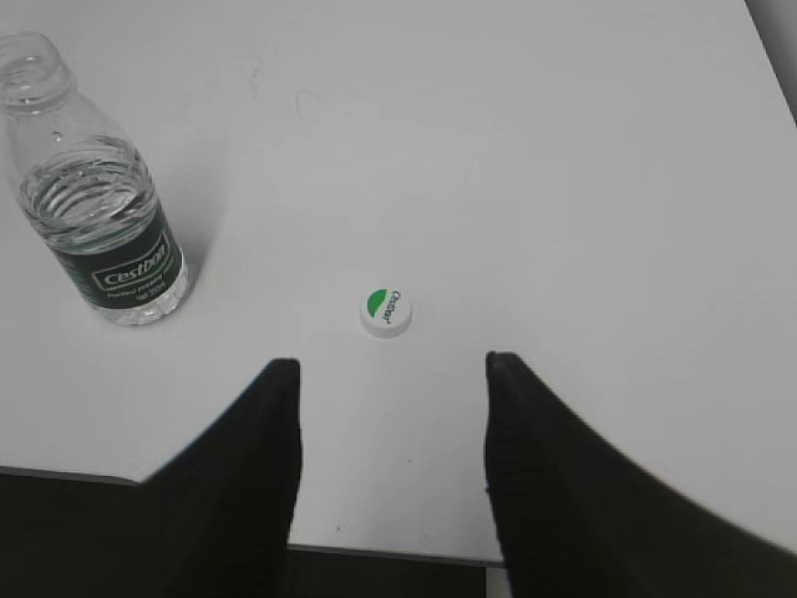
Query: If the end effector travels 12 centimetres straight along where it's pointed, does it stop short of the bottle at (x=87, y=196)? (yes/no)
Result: yes
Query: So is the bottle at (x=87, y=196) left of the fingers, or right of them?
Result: Easy: left.
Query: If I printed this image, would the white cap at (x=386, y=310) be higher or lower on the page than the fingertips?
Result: The white cap at (x=386, y=310) is higher in the image.
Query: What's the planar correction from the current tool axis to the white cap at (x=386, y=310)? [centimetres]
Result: It's 0.1 centimetres to the left and 9.5 centimetres down in the gripper's frame.
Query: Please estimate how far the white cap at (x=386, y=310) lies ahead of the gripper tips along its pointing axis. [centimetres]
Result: 22.1 centimetres ahead.
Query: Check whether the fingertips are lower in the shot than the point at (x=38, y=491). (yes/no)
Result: No.
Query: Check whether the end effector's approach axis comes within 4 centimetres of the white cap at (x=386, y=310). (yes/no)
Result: no
